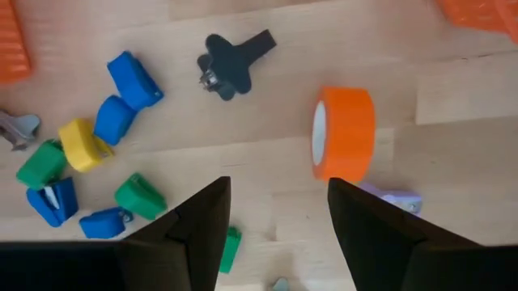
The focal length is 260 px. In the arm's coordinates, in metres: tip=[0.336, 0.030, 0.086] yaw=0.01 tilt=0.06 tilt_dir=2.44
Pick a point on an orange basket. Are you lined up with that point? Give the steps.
Orange basket: at (482, 14)
Spot straight below the gripper: (278, 129)
Error right in the image: about 0.111 m
Error up in the image: about 0.075 m
Image right, in the arm's axes = (cos(yaw), sin(yaw)) = (cos(0.01), sin(0.01)) = (1.000, 0.010)
Image up, in the arm's axes = (-sin(yaw), cos(yaw)) = (-0.010, 1.000)
Move = error right * image right + error up * image up = 0.111 * (1.000, 0.010) + 0.075 * (-0.010, 1.000) = (0.110, 0.076) m
Target = tip + move = (0.336, 0.030) + (0.110, 0.076) = (0.446, 0.106) m
Distance to move = sqrt(0.110^2 + 0.076^2) = 0.134 m
Lined up (within 0.02 m)? 0.134 >= 0.02, so no
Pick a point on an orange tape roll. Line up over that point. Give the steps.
Orange tape roll: at (344, 120)
Spot straight below the gripper: (278, 129)
Error right in the image: about 0.034 m
Error up in the image: about 0.021 m
Image right, in the arm's axes = (cos(yaw), sin(yaw)) = (cos(0.01), sin(0.01)) = (1.000, 0.010)
Image up, in the arm's axes = (-sin(yaw), cos(yaw)) = (-0.010, 1.000)
Move = error right * image right + error up * image up = 0.034 * (1.000, 0.010) + 0.021 * (-0.010, 1.000) = (0.034, 0.021) m
Target = tip + move = (0.336, 0.030) + (0.034, 0.021) = (0.370, 0.051) m
Distance to move = sqrt(0.034^2 + 0.021^2) = 0.040 m
Lined up already (within 0.02 m)? 0.040 >= 0.02, so no
